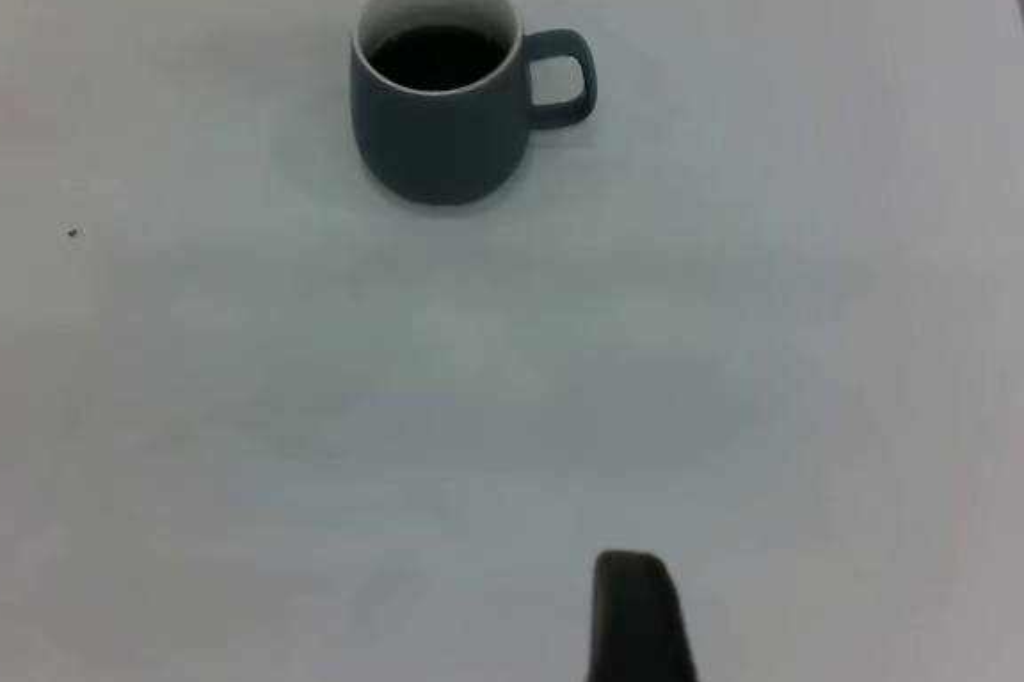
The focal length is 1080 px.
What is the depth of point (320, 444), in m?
0.520
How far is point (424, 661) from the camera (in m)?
0.470
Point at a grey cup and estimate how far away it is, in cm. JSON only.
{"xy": [441, 148], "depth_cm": 54.6}
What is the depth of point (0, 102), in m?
0.627
